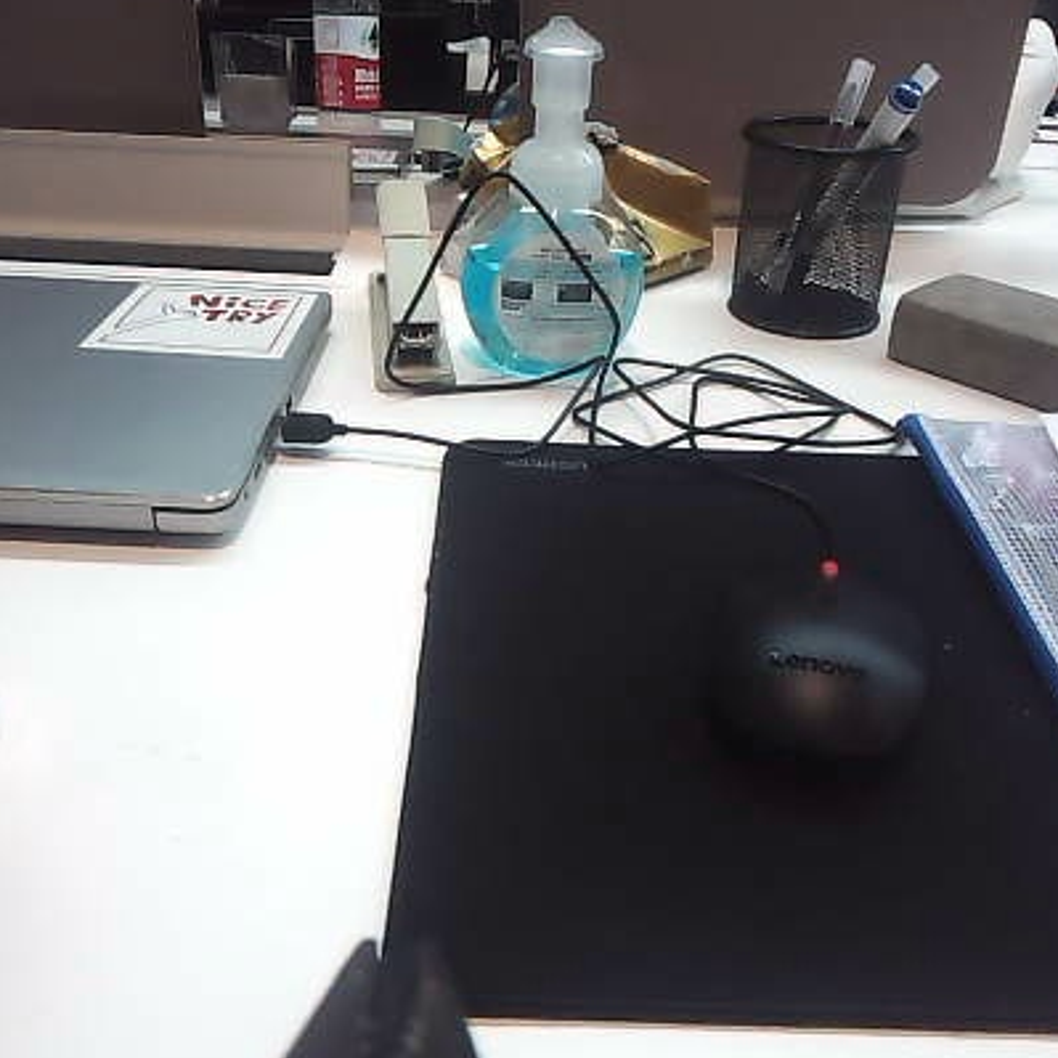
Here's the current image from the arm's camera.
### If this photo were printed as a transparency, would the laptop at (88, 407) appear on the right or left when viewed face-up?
left

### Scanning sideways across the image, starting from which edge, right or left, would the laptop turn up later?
right

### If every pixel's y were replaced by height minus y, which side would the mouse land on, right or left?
right

